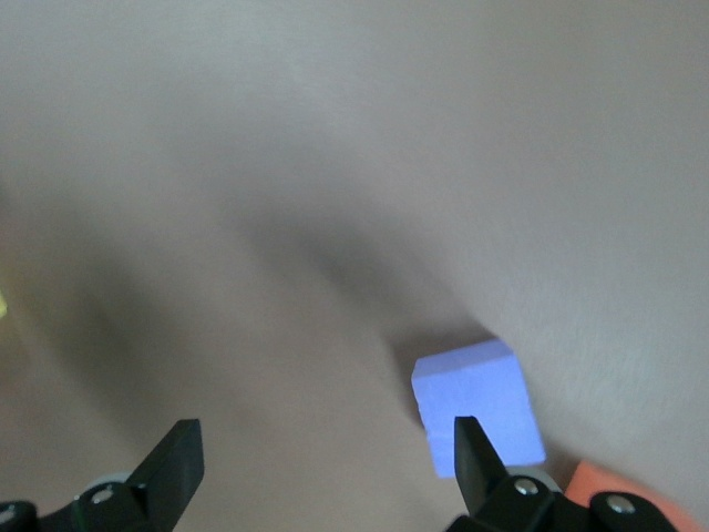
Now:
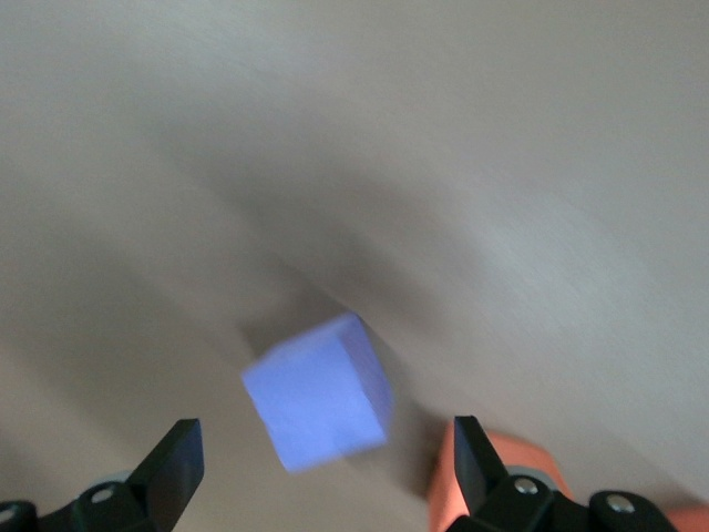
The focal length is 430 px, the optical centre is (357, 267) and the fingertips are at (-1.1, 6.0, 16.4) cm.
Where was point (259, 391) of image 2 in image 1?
[429, 396]
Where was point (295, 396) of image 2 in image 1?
[464, 406]
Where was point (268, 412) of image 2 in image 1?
[431, 418]
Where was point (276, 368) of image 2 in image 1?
[450, 377]
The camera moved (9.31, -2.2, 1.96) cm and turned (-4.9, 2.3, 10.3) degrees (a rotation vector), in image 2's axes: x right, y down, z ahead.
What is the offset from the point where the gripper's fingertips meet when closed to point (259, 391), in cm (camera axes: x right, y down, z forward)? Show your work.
In image 1: (429, 396)
Lens distortion: small
With the camera's turn undone = (429, 396) rotated by (4.9, -2.3, -10.3) degrees = (428, 343)
Shift in x = 428 − 259 = 169 px
Pixels from centre = 428 − 357 = 71 px
Depth = (focal length × move right − pixels from centre × move ahead) / shift = (430 × 9.31 − 71 × 1.96) / 169 = (4003.3 − 139.16) / 169 = 3864.14 / 169 = 22.9 cm
Right of the camera = (x − centre x) × depth / focal length = (259 − 357) × 22.9 / 430 = -5.2 cm
Down from the camera = (y − centre y) × depth / focal length = (391 − 267) × 22.9 / 430 = 6.6 cm
Offset = (right, down, depth) − fingertips = (-5.2, 6.6, 22.9) − (-1.1, 6.0, 16.4) = (-4.1, 0.6, 6.5) cm
Between the fingers? no
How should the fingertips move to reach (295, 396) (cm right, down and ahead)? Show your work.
In image 1: (464, 406)
Lens distortion: small
With the camera's turn undone = (464, 406) rotated by (4.9, -2.3, -10.3) degrees = (463, 346)
Shift in x = 463 − 295 = 168 px
Pixels from centre = 463 − 357 = 106 px
Depth = (focal length × move right − pixels from centre × move ahead) / shift = (430 × 9.31 − 106 × 1.96) / 168 = (4003.3 − 207.76) / 168 = 3795.54 / 168 = 22.6 cm
Right of the camera = (x − centre x) × depth / focal length = (295 − 357) × 22.6 / 430 = -3.3 cm
Down from the camera = (y − centre y) × depth / focal length = (396 − 267) × 22.6 / 430 = 6.8 cm
Offset = (right, down, depth) − fingertips = (-3.3, 6.8, 22.6) − (-1.1, 6.0, 16.4) = (-2.2, 0.8, 6.2) cm
Between the fingers? no
